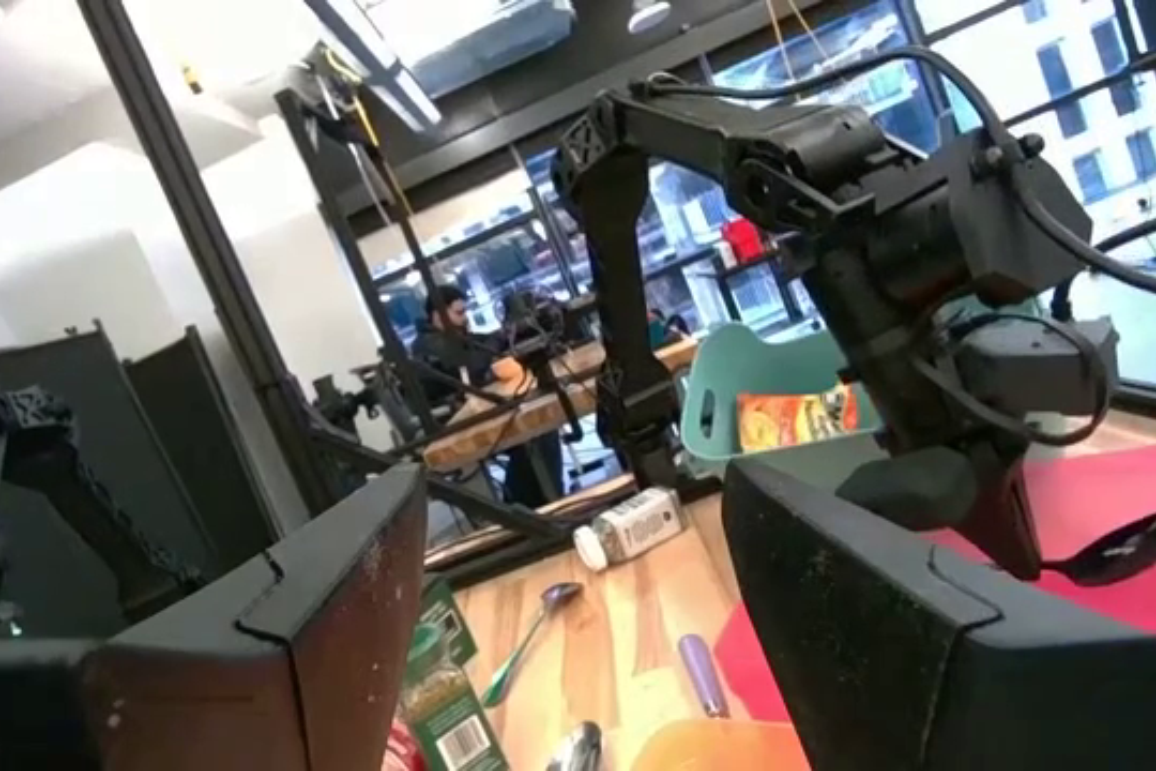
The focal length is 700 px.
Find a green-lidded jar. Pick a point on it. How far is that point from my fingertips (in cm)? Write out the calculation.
Where the fingertips would meet: at (592, 500), depth ≈ 10.9 cm
Green-lidded jar: at (437, 703), depth ≈ 41.5 cm
Forward = object depth − fingertip depth = 41.5 − 10.9 = 30.6 cm
Right of the fingertips ≈ -6.2 cm
Down from the fingertips ≈ 17.4 cm
Straight-line distance = √(forward² + right² + down²) = √(30.6² + (-6.2)² + 17.4²) = 35.7 cm
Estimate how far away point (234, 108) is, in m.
3.677
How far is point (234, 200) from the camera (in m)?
3.771
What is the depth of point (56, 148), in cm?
350.4
